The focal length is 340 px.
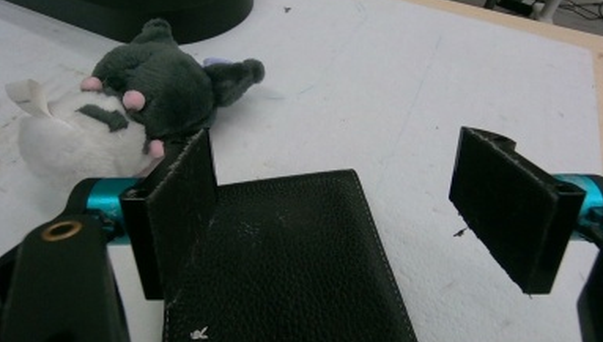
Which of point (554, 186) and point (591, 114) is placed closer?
point (554, 186)

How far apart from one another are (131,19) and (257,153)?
0.161 metres

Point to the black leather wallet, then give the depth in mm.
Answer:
(288, 271), 149 mm

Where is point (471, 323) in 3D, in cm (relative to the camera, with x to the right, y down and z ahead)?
(7.6, 6.8, 15.1)

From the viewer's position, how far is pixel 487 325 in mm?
151

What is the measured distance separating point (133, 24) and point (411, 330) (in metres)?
0.286

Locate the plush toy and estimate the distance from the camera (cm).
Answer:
(131, 106), 16.8 cm

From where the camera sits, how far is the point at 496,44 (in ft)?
0.976

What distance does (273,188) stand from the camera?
0.177 metres

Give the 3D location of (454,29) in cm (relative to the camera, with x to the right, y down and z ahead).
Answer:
(14.2, -13.2, 31.3)

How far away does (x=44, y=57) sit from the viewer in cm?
26.9

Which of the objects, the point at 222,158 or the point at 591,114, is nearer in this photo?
the point at 222,158

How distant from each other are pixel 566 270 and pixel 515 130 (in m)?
0.100

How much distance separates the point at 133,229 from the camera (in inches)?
2.81

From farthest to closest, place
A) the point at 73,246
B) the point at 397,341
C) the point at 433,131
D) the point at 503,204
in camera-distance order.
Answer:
1. the point at 433,131
2. the point at 397,341
3. the point at 503,204
4. the point at 73,246

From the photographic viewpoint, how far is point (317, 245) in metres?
0.157

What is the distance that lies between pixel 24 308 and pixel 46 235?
19 millimetres

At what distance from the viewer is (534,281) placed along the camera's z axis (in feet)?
0.258

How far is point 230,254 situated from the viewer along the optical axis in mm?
153
